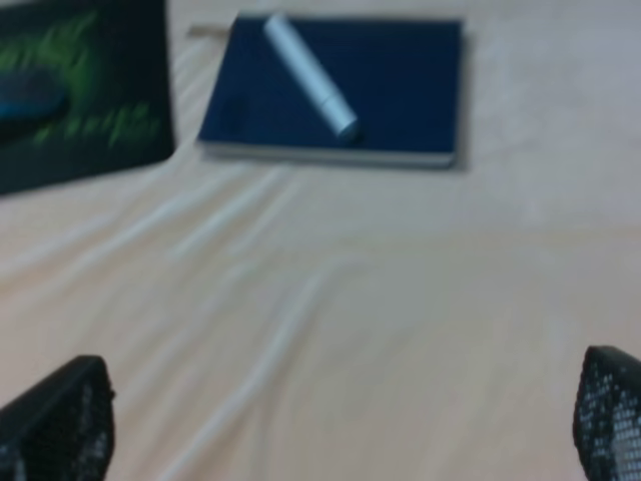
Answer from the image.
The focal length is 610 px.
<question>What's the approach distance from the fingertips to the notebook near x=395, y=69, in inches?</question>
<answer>17.3 inches</answer>
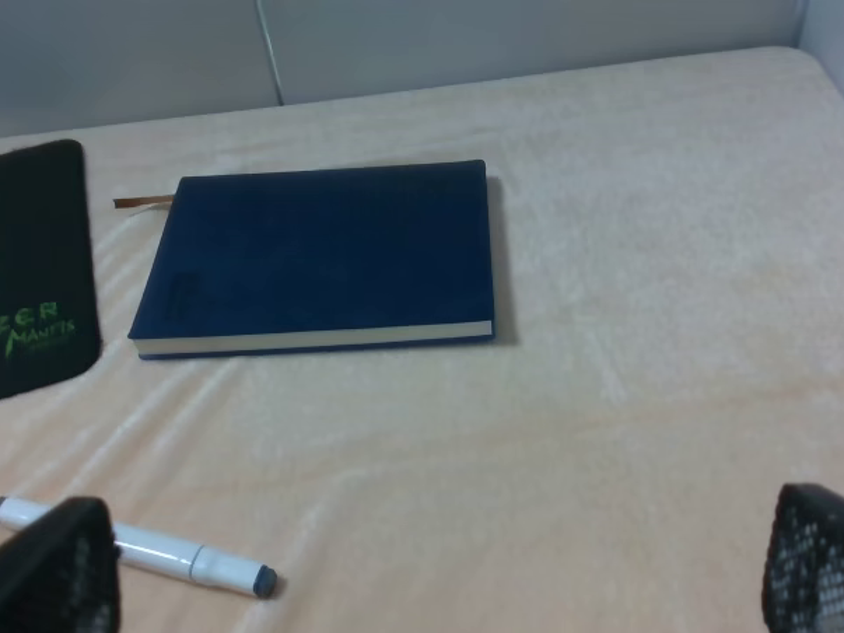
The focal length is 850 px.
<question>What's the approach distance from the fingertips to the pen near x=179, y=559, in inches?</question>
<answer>8.9 inches</answer>
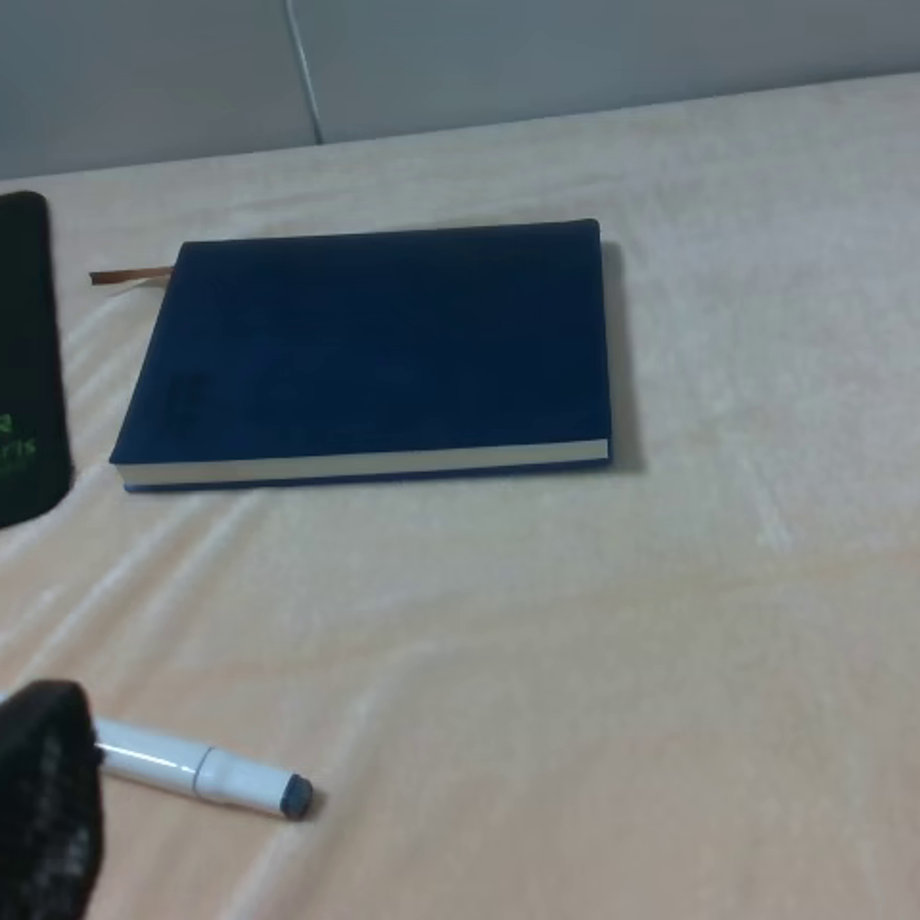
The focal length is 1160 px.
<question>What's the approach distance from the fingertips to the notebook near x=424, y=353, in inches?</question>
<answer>15.8 inches</answer>
